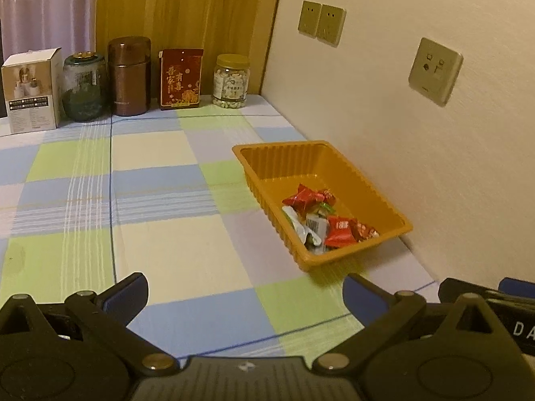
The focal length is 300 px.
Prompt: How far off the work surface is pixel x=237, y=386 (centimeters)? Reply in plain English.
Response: It's 26.2 cm up.

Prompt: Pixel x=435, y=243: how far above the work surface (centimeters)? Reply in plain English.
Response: Its height is 4.9 cm.

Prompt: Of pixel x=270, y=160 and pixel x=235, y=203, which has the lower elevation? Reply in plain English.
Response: Pixel x=235, y=203 is lower.

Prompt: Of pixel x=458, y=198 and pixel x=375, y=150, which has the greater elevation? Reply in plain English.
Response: Pixel x=458, y=198 is higher.

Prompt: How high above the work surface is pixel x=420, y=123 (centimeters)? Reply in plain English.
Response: It's 19.5 cm up.

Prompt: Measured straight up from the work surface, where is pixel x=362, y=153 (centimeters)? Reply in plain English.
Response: It's 7.5 cm up.

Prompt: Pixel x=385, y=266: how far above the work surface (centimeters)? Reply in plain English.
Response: It's 0.0 cm up.

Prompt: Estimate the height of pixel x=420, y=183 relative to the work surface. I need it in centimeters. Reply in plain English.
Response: Its height is 10.9 cm.

